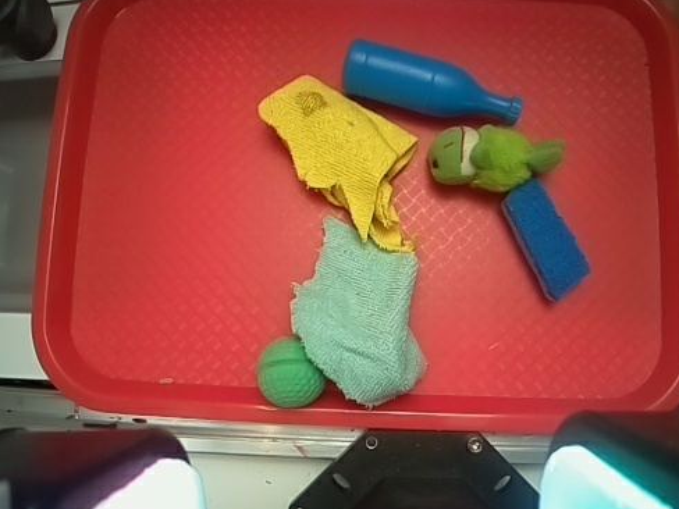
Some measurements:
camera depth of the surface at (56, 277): 29.4 cm
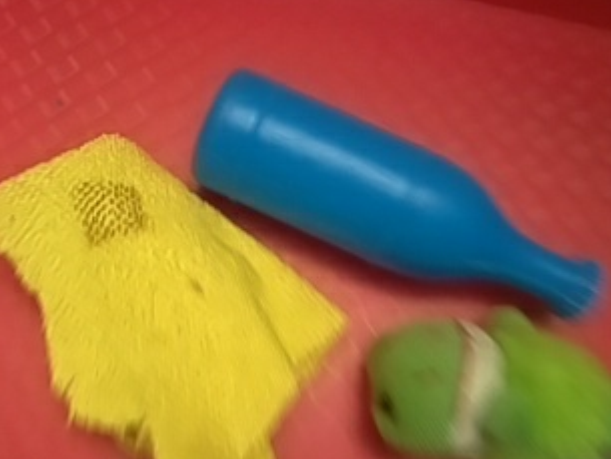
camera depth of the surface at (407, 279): 20.1 cm
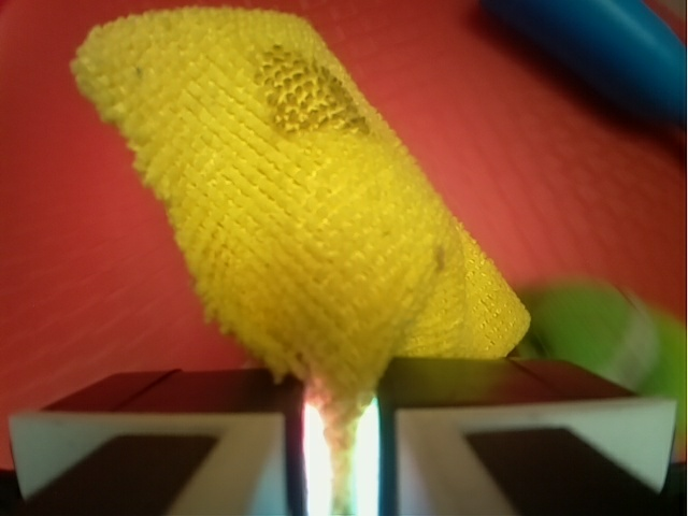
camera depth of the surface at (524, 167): 13.6 cm
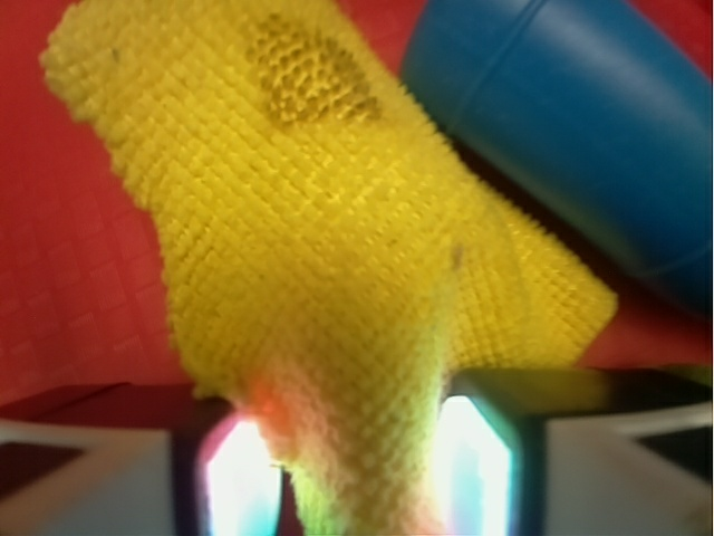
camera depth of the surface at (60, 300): 8.5 cm
